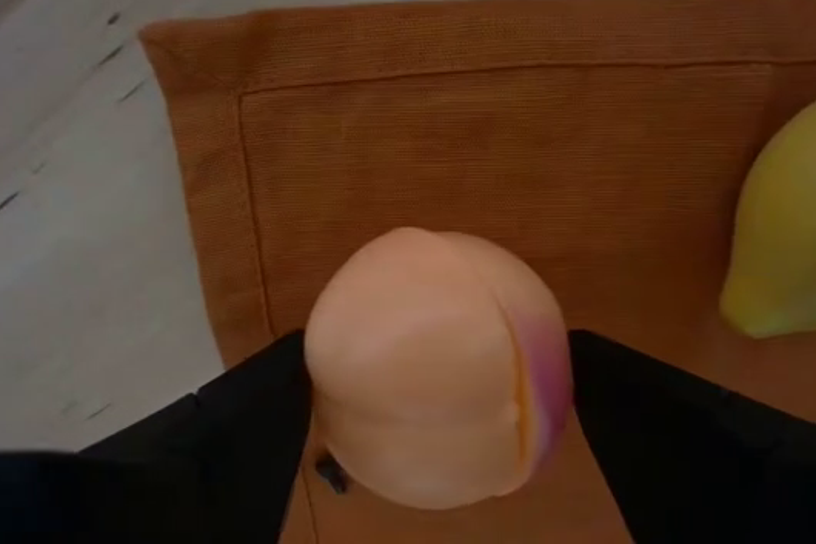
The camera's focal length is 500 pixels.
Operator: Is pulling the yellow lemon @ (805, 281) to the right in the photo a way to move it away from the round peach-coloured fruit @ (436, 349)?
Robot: yes
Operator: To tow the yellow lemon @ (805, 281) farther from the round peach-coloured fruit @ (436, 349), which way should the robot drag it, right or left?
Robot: right
